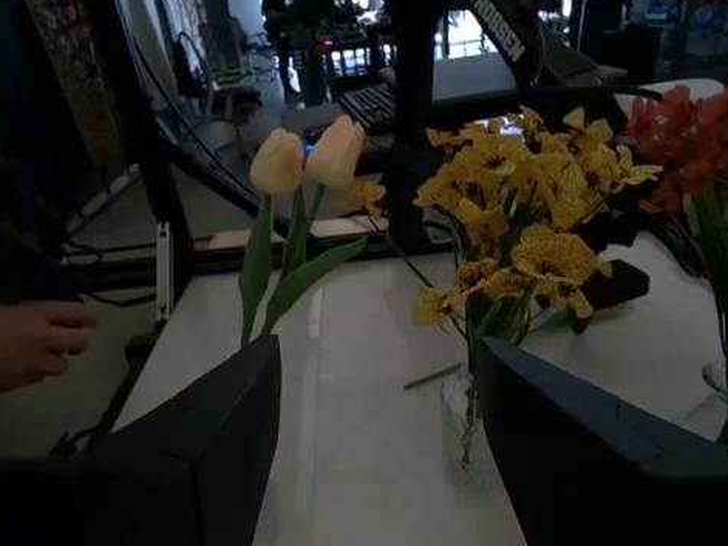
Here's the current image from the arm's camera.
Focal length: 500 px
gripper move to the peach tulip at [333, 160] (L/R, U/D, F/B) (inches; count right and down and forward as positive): (-0.5, -0.5, 8.0)
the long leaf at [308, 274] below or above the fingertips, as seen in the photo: above
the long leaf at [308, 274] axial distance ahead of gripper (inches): 7.6
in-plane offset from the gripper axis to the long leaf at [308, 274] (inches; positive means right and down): (-1.1, 2.2)
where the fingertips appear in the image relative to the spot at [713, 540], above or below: above
